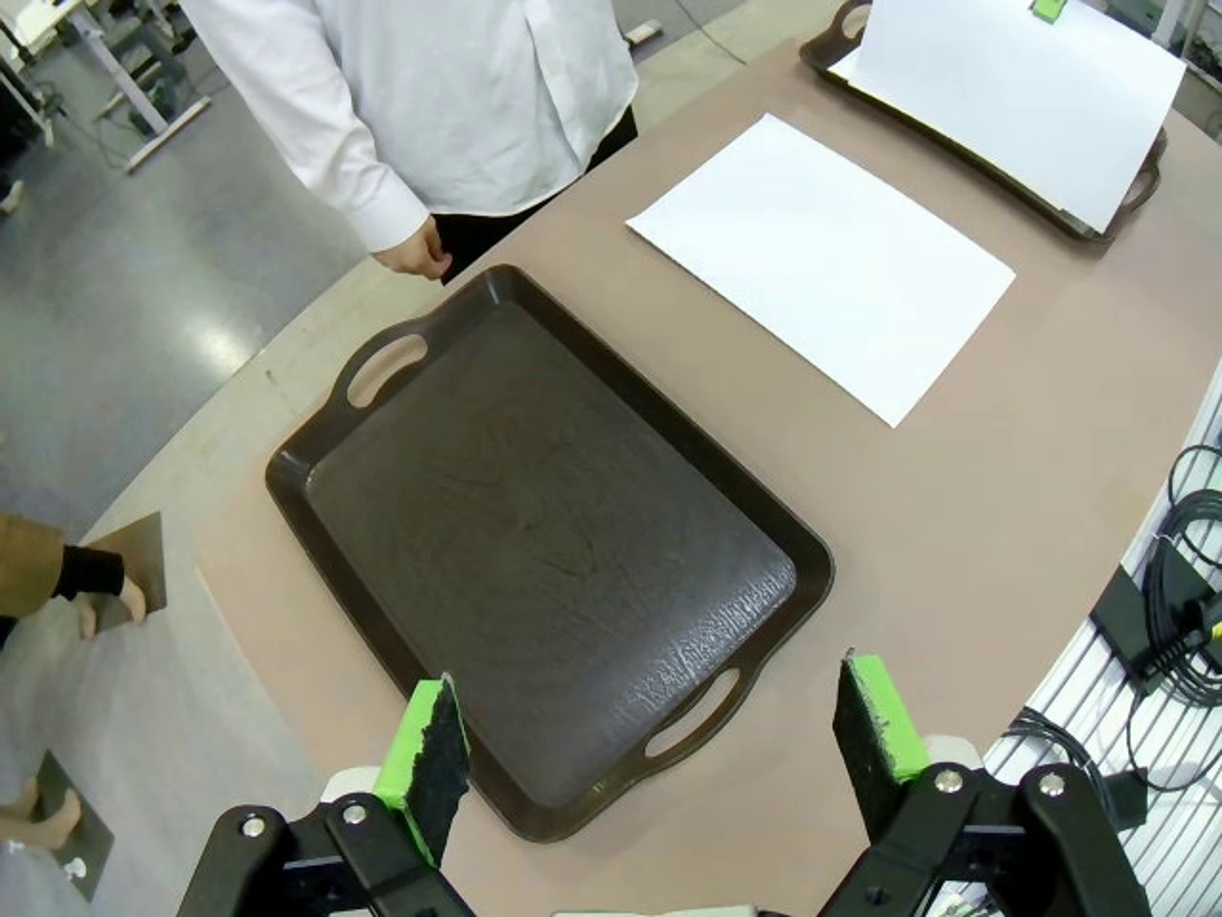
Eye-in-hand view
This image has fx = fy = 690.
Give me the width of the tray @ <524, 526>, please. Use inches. About 11.5 inches
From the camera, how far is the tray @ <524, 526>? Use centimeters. About 52.0 centimeters
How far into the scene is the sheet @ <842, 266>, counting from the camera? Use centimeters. About 56.7 centimeters
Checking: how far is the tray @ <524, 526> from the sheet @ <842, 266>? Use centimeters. About 35.2 centimeters
